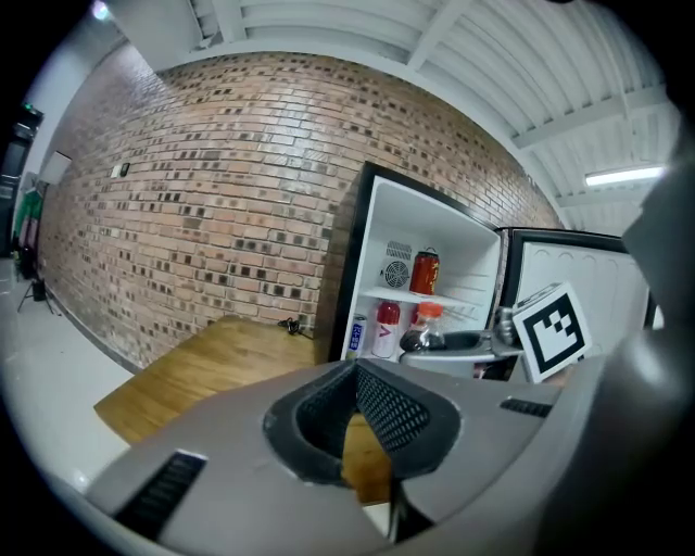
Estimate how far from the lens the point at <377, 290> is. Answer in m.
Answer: 0.372 meters.
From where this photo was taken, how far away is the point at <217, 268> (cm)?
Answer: 65.2 centimeters.
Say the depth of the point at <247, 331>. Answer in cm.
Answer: 53.5 centimeters.
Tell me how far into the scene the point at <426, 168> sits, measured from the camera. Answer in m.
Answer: 0.802 meters.
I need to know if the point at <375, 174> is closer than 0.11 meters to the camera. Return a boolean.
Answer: False
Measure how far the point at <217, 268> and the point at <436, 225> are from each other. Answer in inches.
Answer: 35.1 inches.
